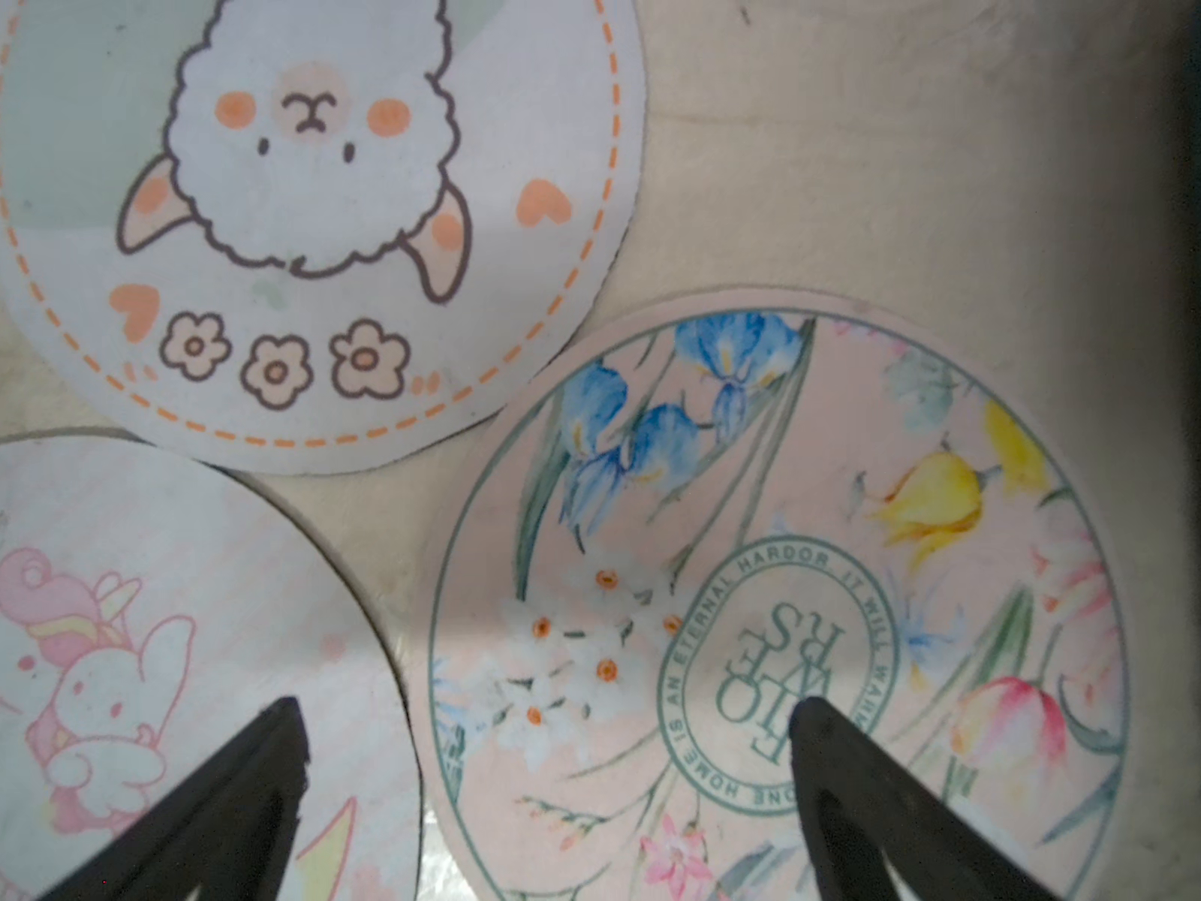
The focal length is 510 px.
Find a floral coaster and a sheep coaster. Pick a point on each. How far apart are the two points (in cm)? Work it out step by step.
Floral coaster: at (773, 546), depth ≈ 13.0 cm
Sheep coaster: at (305, 233), depth ≈ 13.5 cm
Difference in the image plane ≈ 14.5 cm
Depth difference = 13.5 − 13.0 = 0.5 cm
Total distance = √(difference in the image plane² + depth difference²) = √(14.5² + 0.5²) = 14.5 cm
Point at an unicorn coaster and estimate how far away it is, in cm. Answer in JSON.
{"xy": [71, 663], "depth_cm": 13.3}
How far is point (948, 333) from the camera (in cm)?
13.1
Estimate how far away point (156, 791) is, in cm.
13.1
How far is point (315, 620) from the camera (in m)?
0.132
